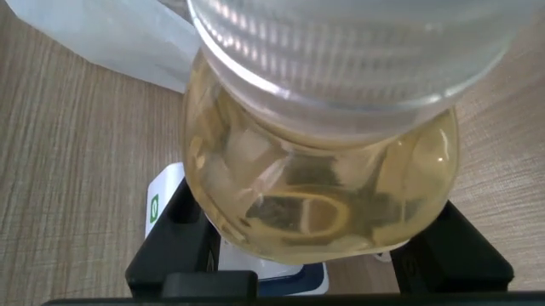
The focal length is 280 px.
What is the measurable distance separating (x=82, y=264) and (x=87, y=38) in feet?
0.580

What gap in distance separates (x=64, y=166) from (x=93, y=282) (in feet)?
0.251

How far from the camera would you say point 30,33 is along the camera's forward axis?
0.669 ft

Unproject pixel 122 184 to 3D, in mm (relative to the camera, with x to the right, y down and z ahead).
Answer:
(-105, 22, 193)

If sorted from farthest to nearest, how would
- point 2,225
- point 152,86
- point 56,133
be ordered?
point 152,86
point 56,133
point 2,225

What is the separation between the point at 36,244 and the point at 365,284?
0.867ft

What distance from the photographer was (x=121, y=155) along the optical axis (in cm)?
20.1

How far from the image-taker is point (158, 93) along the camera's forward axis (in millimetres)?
241

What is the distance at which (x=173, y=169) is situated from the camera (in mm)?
168

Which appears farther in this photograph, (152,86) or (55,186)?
(152,86)

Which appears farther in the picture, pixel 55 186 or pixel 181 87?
pixel 181 87

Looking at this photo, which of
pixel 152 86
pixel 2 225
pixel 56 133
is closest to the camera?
pixel 2 225

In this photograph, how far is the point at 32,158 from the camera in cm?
17.2

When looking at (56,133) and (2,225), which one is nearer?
(2,225)

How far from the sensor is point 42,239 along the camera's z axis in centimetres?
15.8

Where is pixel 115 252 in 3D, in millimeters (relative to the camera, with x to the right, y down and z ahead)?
(-99, 63, 174)

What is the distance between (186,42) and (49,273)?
0.174 meters

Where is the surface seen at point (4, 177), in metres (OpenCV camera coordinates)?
(-0.157, 0.015, 0.161)

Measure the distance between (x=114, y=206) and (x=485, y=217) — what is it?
1.165ft

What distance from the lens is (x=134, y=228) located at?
0.185 m

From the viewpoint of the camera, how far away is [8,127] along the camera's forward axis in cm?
17.2

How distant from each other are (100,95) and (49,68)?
37 mm

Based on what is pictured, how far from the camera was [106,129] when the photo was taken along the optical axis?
204 mm
